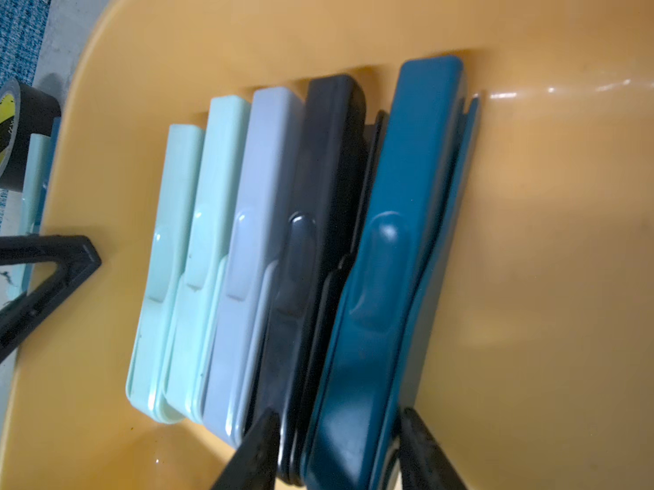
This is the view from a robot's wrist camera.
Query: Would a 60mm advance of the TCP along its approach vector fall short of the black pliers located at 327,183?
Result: No
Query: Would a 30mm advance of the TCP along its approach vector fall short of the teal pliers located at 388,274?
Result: No
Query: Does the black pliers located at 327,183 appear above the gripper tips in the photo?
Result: Yes
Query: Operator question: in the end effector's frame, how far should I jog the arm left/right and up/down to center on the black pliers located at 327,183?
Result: Left 5mm and up 65mm
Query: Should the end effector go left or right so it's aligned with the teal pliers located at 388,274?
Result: Right
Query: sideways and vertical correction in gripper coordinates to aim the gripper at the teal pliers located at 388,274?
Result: Right 14mm and up 46mm
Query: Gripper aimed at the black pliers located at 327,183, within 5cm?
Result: No
